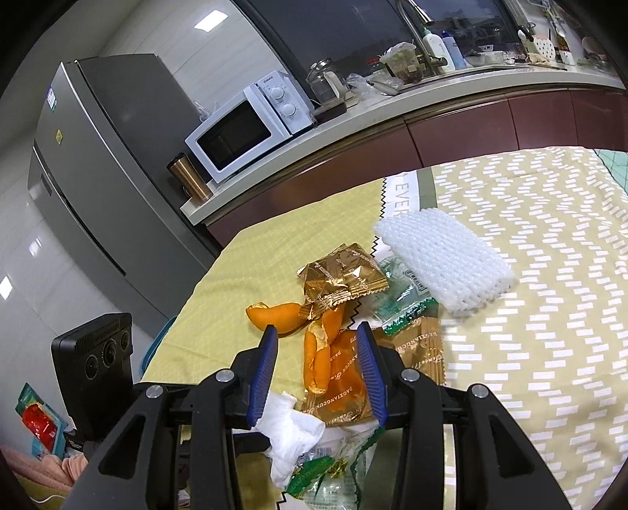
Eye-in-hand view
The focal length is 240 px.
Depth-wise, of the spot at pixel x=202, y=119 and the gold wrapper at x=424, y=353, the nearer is the gold wrapper at x=424, y=353.
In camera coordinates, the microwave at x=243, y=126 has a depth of 28.5 inches.
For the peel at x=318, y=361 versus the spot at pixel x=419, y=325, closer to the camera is the spot at pixel x=419, y=325.
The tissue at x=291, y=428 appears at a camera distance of 5.3 inches.
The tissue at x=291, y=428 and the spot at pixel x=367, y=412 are 2.0 inches apart.
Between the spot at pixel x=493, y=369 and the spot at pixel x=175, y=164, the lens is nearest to the spot at pixel x=493, y=369.
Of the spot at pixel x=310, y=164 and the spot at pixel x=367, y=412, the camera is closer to the spot at pixel x=367, y=412.
